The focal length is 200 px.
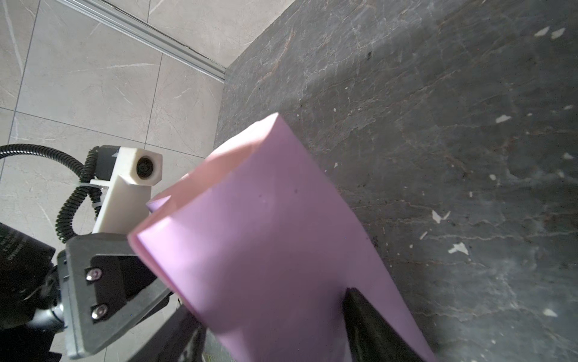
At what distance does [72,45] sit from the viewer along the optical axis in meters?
0.503

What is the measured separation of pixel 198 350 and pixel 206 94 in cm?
73.8

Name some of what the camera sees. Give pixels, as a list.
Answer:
- lilac paper [265,250]

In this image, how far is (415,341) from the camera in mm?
141

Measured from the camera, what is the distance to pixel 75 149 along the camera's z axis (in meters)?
0.515

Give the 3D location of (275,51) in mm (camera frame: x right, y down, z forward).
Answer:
(-3, -246, 410)

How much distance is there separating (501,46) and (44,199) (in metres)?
0.811

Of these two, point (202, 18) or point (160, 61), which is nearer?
point (202, 18)

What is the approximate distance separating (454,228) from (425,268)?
0.037 m

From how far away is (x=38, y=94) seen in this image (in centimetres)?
47.4

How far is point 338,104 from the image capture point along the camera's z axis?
10.19 inches

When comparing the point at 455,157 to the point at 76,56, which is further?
the point at 76,56

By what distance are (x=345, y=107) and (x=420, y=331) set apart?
21.7cm

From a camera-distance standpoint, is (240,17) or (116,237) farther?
(240,17)

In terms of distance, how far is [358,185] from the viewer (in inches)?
8.62

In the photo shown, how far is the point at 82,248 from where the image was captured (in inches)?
4.97

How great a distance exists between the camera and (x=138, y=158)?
18.5cm

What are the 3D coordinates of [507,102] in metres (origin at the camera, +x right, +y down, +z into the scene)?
(0.160, -0.051, 0.140)
